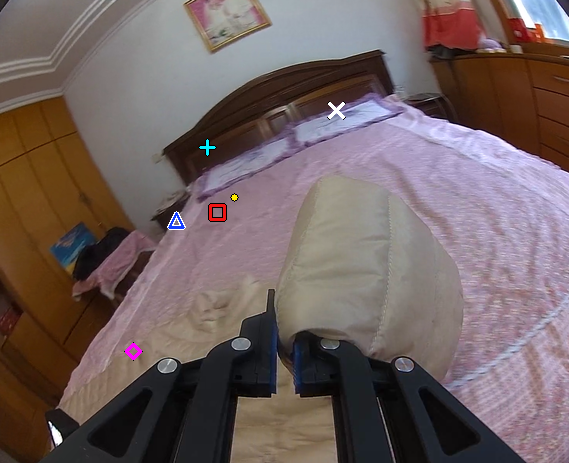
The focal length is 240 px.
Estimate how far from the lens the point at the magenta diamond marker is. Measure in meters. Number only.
0.48
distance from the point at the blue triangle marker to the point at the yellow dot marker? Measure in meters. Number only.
0.51
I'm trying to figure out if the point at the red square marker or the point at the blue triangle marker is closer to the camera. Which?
point at the red square marker
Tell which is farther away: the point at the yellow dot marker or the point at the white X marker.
point at the white X marker
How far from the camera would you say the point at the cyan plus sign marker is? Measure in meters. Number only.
1.90
